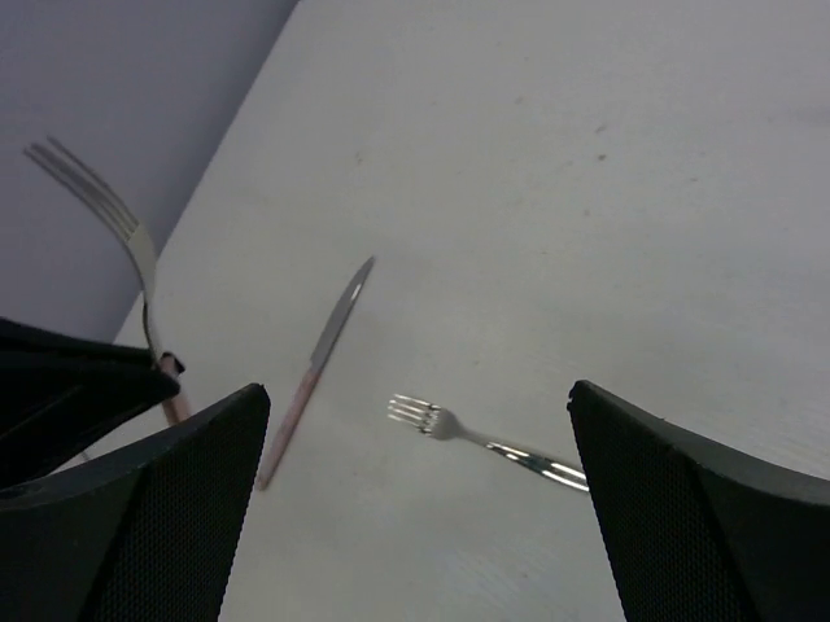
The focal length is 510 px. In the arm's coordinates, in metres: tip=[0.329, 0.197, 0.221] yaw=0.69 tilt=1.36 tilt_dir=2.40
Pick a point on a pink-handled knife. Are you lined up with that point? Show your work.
Pink-handled knife: at (344, 305)
Going straight down, the gripper lands at: (610, 471)
Offset right in the picture: about -0.218 m
Offset up in the picture: about 0.167 m
Picture right, in the arm's axes = (cos(yaw), sin(yaw)) = (cos(0.69), sin(0.69)) = (0.771, 0.637)
Picture up, in the arm's axes = (-sin(yaw), cos(yaw)) = (-0.637, 0.771)
Move = offset right * picture right + offset up * picture up = -0.218 * (0.771, 0.637) + 0.167 * (-0.637, 0.771) = (-0.274, -0.010) m
Goal = tip + move = (0.329, 0.197) + (-0.274, -0.010) = (0.055, 0.187) m
Length of the move = sqrt((-0.274)^2 + (-0.010)^2) = 0.274 m
Lined up (within 0.02 m)? 0.274 >= 0.02, so no
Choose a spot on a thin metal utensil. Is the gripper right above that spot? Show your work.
Thin metal utensil: at (436, 421)
Going straight down, the gripper lands at: (610, 471)
Offset right in the picture: about -0.121 m
Offset up in the picture: about 0.045 m
Picture right, in the arm's axes = (cos(yaw), sin(yaw)) = (cos(0.69), sin(0.69)) = (0.771, 0.637)
Picture up, in the arm's axes = (-sin(yaw), cos(yaw)) = (-0.637, 0.771)
Move = offset right * picture right + offset up * picture up = -0.121 * (0.771, 0.637) + 0.045 * (-0.637, 0.771) = (-0.122, -0.042) m
Goal = tip + move = (0.329, 0.197) + (-0.122, -0.042) = (0.207, 0.155) m
Length of the move = sqrt((-0.122)^2 + (-0.042)^2) = 0.129 m
Lined up (within 0.02 m)? 0.129 >= 0.02, so no
